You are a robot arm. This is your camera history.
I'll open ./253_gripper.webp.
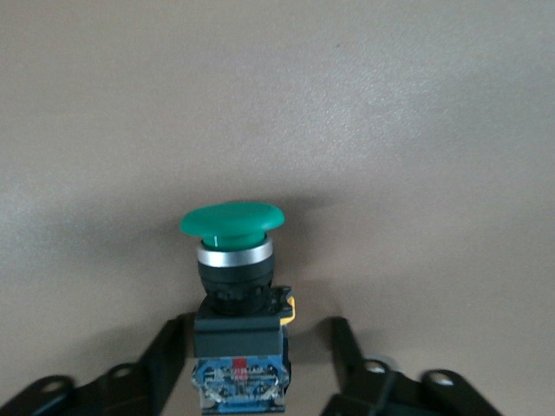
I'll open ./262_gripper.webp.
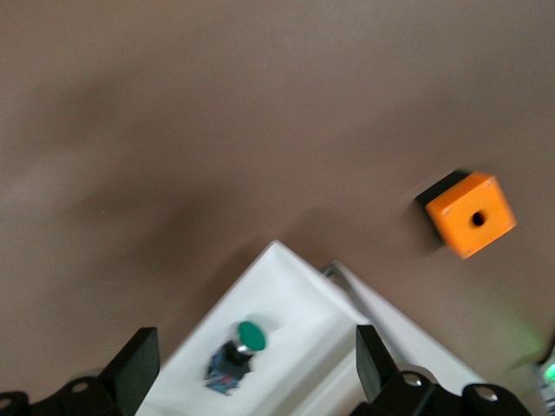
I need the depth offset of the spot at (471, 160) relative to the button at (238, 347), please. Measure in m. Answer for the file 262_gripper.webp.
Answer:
The camera's distance to the spot at (471, 160) is greater than its distance to the button at (238, 347) by 0.090 meters.
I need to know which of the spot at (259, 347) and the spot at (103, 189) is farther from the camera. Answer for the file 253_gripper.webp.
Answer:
Comparing how far the spot at (259, 347) and the spot at (103, 189) are from the camera, the farther is the spot at (103, 189).
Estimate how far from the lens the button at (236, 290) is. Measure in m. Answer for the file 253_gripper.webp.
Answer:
The depth of the button at (236, 290) is 0.119 meters.
